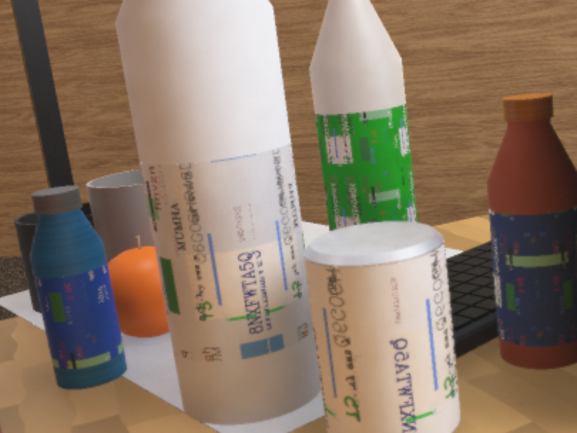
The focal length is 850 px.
What's the distance from my viewpoint to the bottle at (536, 241)?
Answer: 49.0 centimeters
What's the depth to the surface at (426, 251)?
Answer: 41.4 centimeters
I need to know which is nearer the camera, the surface at (364, 202) or the surface at (107, 363).
Answer: The surface at (107, 363)
Depth-wise, which is further back, the surface at (453, 232) or the surface at (325, 50)?
Answer: The surface at (453, 232)
Which is closer: the surface at (262, 315), the surface at (121, 214)?
Answer: The surface at (262, 315)
